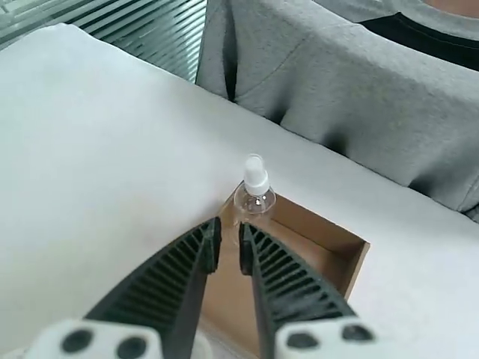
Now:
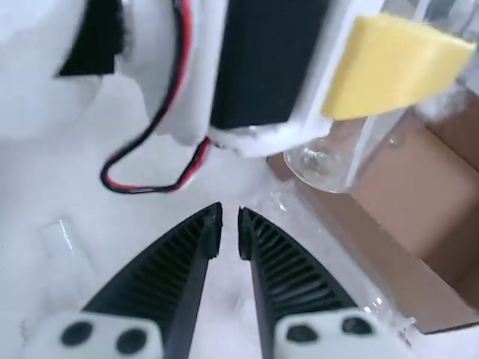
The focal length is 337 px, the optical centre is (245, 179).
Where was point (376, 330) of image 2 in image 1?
on the gripper
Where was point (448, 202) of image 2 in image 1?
[306, 255]
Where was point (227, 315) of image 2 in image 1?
out of view
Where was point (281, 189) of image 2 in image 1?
hidden
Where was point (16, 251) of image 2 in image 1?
out of view
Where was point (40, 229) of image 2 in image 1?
out of view
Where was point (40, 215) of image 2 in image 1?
out of view
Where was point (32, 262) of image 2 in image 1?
out of view
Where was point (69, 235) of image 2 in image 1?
out of view
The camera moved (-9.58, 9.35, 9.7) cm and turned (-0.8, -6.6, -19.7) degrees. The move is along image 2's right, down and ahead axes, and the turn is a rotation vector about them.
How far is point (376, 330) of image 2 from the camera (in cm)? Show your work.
Same point in image 1: it moves with the camera, so can't triangulate
Estimated depth ≈ 7.6 cm
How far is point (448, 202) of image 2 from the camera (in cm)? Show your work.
Same point in image 1: (306, 255)
Lens distortion: small
Corrected for the turn = (306, 255) rotated by (0.8, 6.6, 19.7) degrees = (317, 275)
Parallax in x = 317 - 448 = -131 px
Pixels from centre = 317 - 245 = 72 px
Depth = (focal length * move right - pixels from centre * move ahead) / parallax = (337 * (-9.58) - 72 * 9.7) / (-131) = (-3228.46 - 698.4) / (-131) = -3926.86 / (-131) = 30.0 cm
